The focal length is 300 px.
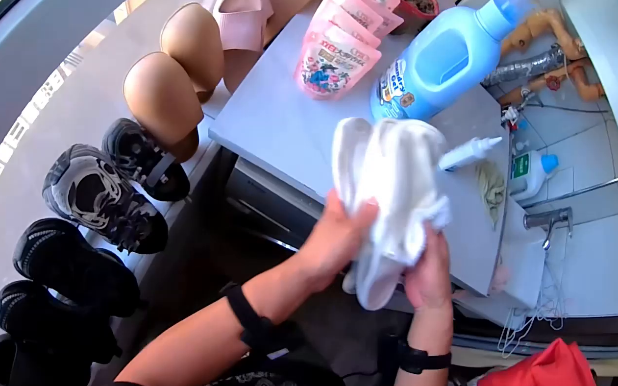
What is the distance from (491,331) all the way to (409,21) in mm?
1055

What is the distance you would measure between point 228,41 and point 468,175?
23.87 inches

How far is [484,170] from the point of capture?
668 mm

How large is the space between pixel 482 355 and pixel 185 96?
4.367ft

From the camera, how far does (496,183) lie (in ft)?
2.142

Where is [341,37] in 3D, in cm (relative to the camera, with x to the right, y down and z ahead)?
(5.5, -23.3, 40.8)

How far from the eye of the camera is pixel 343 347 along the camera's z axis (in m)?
1.317

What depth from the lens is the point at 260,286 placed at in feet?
0.967

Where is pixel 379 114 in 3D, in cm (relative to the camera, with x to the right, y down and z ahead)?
(13.6, -14.9, 55.2)

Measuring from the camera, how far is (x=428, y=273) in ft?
1.131

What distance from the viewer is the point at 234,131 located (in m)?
0.479

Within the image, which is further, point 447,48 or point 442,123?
point 442,123

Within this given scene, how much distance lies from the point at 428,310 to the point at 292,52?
19.96 inches

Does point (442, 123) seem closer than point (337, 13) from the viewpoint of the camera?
No

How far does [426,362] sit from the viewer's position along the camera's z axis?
0.334 m

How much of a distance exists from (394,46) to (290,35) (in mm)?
274

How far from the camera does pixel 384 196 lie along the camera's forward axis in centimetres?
33.4

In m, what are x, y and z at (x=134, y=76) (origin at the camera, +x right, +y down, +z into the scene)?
(-0.262, -0.180, 0.376)

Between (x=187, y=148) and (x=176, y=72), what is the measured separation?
0.196m

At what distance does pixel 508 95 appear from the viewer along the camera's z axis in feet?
2.641
